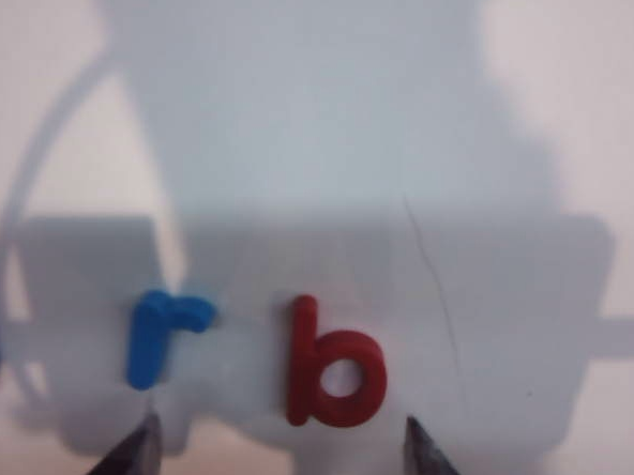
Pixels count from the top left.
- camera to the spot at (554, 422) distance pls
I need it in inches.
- Roughly 5 inches from the viewpoint.
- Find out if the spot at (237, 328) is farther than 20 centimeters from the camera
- No
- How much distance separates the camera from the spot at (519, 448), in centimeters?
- It's about 13 centimeters away.
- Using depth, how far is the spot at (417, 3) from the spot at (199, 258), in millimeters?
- Roughly 69 millimeters.
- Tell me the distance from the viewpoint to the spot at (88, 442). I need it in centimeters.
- The spot at (88, 442) sits about 13 centimeters away.
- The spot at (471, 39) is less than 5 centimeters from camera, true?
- No
